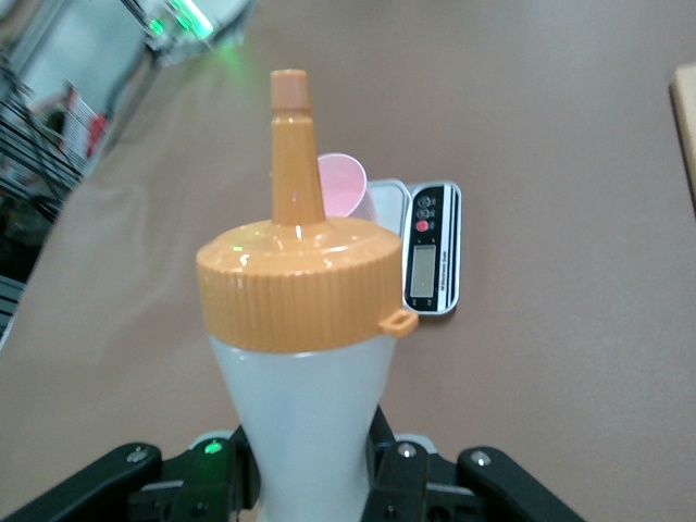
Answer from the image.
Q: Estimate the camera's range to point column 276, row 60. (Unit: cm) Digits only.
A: 68.7
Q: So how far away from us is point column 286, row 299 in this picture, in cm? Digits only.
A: 9.2
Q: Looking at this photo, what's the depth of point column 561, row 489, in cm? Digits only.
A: 31.6
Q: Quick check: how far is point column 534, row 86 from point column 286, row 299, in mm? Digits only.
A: 498
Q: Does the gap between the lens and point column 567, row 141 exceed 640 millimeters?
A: Nope
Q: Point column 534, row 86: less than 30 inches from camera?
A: Yep
